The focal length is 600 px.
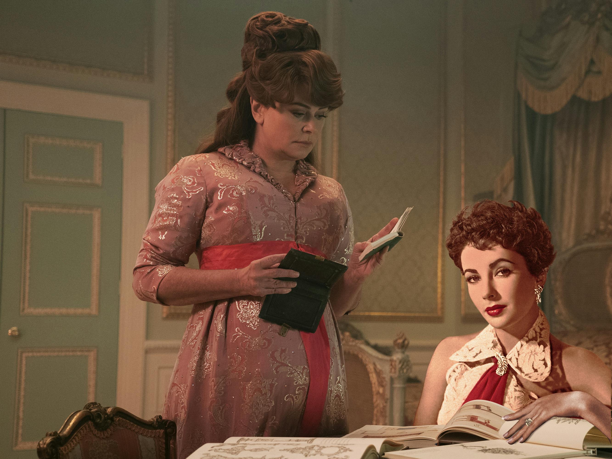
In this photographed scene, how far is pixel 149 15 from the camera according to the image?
4.38 metres

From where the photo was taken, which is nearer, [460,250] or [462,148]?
[460,250]

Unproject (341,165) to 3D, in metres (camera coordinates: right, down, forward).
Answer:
(0.29, -0.52, 4.86)

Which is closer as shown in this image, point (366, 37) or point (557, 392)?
point (557, 392)

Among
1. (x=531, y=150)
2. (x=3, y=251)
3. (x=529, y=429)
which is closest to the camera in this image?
(x=529, y=429)

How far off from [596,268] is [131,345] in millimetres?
3143

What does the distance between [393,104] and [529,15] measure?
5.29 ft

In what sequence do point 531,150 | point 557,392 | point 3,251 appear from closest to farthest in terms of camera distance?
point 557,392 → point 3,251 → point 531,150

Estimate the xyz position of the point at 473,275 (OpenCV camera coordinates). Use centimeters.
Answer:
(39, 11, 138)

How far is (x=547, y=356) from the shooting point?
4.12ft

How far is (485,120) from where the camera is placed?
17.4 ft

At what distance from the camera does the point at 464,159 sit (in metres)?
5.19

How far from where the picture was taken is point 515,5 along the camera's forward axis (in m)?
5.47

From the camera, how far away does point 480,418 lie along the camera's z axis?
1079 millimetres

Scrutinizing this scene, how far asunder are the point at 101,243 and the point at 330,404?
3230 millimetres

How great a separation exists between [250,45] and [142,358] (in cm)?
317

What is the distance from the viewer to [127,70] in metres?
4.30

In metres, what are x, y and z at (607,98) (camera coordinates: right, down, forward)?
(2.03, -0.88, 4.04)

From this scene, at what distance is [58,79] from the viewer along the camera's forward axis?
4.11 metres

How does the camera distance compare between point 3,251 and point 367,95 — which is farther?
point 367,95

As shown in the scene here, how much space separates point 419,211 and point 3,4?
3459 mm

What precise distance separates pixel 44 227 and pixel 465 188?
11.0 feet

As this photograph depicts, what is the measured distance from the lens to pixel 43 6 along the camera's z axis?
4137 millimetres
